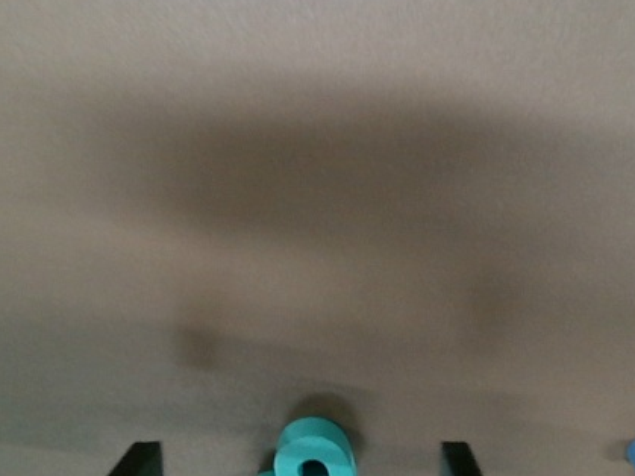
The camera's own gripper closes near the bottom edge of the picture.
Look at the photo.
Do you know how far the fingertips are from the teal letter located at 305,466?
1.0 cm.

